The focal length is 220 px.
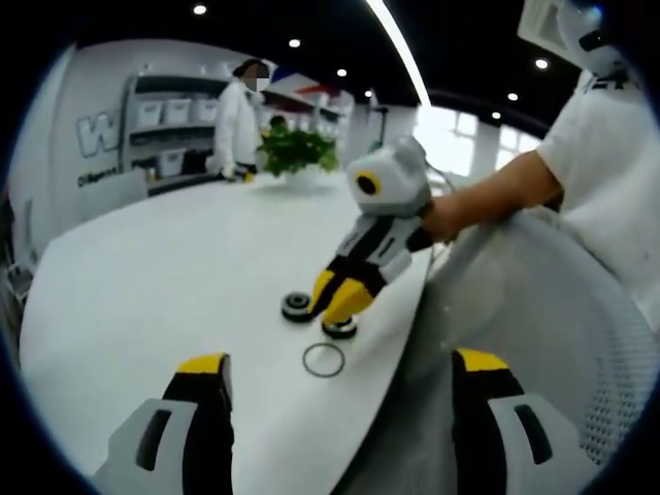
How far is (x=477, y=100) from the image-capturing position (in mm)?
2777

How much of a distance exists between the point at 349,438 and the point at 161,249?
1.607 feet

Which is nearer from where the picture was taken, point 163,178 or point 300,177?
point 300,177

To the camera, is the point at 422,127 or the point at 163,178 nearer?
the point at 163,178

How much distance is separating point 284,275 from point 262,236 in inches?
6.57

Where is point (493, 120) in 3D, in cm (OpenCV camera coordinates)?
(345.8, -294.3, 324.8)

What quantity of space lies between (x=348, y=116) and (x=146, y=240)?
4.617m

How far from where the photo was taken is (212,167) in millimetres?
2075

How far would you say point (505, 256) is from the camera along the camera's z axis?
22.1 centimetres

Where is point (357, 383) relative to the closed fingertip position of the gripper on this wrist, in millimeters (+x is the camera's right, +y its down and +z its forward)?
(17, 69, 74)

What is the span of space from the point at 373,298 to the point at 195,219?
58.5 centimetres

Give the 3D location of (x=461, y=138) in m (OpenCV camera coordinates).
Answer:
(2.745, -2.526, 3.790)

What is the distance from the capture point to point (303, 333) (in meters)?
0.243

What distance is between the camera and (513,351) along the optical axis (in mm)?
142

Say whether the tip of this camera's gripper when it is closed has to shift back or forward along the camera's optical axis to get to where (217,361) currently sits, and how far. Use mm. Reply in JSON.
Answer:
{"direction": "back", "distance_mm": 29}

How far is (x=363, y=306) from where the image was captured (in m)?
0.190

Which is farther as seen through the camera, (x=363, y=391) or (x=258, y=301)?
(x=258, y=301)

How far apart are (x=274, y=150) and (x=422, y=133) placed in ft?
15.093

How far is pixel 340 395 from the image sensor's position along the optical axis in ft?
0.579

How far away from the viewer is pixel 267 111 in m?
2.589

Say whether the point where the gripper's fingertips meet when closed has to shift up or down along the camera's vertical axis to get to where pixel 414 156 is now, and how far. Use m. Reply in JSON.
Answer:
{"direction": "up", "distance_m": 0.149}

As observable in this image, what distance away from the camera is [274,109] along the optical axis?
2.670 meters

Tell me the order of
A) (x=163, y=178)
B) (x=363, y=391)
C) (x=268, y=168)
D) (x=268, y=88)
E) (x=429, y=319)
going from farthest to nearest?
(x=268, y=88)
(x=163, y=178)
(x=268, y=168)
(x=429, y=319)
(x=363, y=391)

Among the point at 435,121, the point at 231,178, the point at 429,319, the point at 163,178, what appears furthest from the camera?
the point at 435,121

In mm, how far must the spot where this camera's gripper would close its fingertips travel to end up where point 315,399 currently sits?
96

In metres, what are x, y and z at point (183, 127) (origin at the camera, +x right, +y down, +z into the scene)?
(-1.444, -1.188, 1.438)

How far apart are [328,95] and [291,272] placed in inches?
164.46
